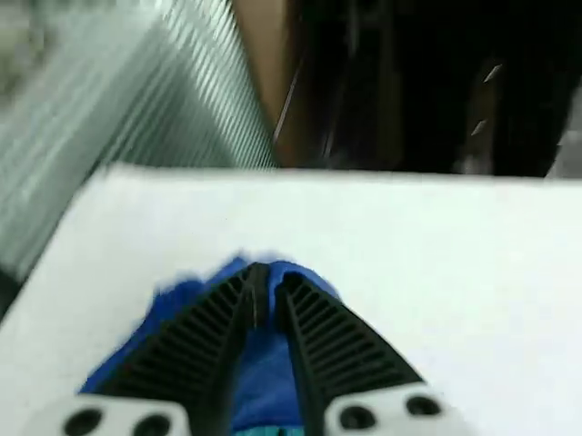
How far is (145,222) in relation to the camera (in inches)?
20.57

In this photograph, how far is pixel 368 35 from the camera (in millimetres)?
1668

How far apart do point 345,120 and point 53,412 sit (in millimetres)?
1666

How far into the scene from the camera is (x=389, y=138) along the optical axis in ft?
4.488

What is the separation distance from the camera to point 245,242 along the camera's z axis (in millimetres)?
474

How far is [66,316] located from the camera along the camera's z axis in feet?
1.522

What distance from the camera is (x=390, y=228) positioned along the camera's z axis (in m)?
0.446

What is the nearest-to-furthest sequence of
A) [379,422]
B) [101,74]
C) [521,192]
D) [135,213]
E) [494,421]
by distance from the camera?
[379,422] < [494,421] < [521,192] < [135,213] < [101,74]

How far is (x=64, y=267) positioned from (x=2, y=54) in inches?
13.57

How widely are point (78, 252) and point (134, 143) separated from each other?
0.862 feet

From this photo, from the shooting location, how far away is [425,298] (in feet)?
1.294

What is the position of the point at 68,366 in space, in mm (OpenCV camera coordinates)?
(-229, 154, 427)

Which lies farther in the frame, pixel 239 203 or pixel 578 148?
pixel 578 148

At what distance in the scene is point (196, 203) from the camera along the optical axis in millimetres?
525

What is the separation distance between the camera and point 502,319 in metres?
0.370

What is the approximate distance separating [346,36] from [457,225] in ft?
4.948

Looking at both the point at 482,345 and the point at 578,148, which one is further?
the point at 578,148

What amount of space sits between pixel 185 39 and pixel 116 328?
1.959 ft

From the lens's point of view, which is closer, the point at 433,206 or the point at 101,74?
the point at 433,206

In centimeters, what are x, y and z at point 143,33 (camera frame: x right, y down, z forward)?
(-24.9, -31.4, 70.1)

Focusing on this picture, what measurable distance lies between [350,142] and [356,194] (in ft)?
3.769

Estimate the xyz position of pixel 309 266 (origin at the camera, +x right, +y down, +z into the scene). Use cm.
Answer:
(2.1, 5.2, 43.8)

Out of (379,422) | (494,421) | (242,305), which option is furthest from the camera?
(494,421)
